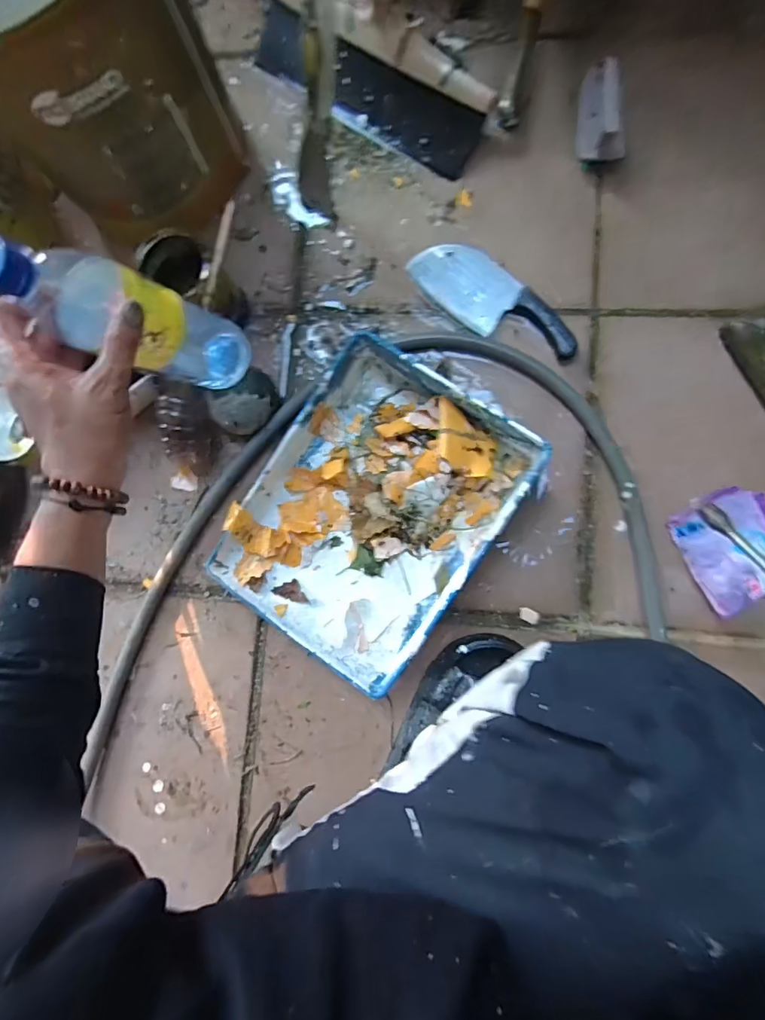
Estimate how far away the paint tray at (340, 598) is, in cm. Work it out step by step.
Endpoints: (461, 392), (282, 633)
Real size ≈ 37.5 cm
Size in pixels = √((461 − 282)² + (633 − 392)²) = 300 px
Focal length ≈ 500 px
Depth = focal length × real size ÷ size in pixels = 500 × 37.5 ÷ 300 = 62.5 cm
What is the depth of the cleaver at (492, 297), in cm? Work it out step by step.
Endpoints: (423, 250), (565, 364)
Real size ≈ 24.1 cm
Size in pixels = √((565 − 423)² + (364 − 250)²) = 182 px
Depth = focal length × real size ÷ size in pixels = 500 × 24.1 ÷ 182 = 66.2 cm
